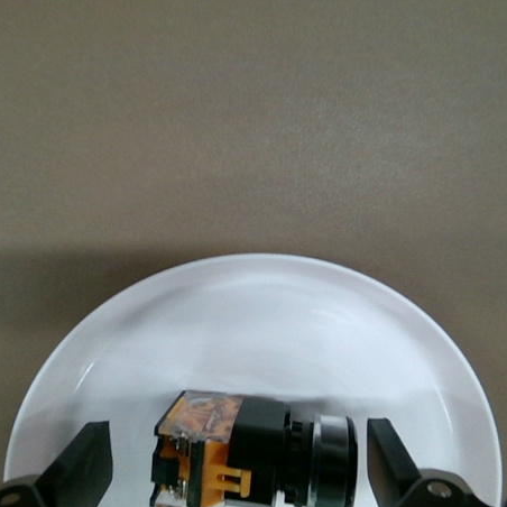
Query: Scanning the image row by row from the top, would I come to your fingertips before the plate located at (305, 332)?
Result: No.
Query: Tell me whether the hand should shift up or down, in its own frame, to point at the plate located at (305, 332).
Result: It's up.
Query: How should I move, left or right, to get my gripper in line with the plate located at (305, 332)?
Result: Going by the photo, right.
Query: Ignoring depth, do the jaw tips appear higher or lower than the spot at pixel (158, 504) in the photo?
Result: The jaw tips are higher in the photo.
